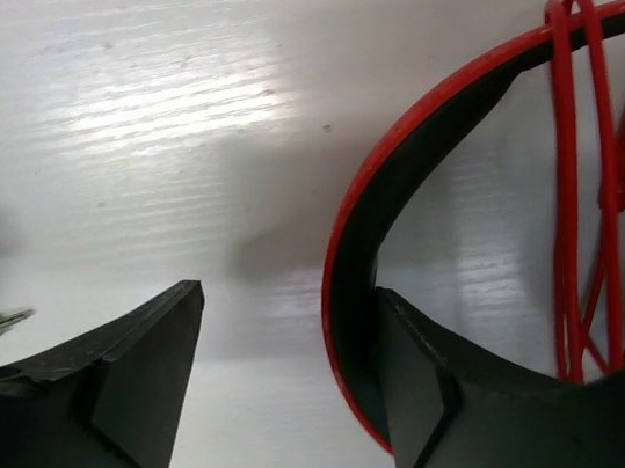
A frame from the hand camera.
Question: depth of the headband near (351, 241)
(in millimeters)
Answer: 141

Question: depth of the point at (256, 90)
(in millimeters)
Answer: 155

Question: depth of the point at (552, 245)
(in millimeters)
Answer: 171

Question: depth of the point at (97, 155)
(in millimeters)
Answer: 162

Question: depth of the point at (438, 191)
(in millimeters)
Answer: 165

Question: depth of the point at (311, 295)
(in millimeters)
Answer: 178

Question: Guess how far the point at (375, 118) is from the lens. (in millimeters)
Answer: 157

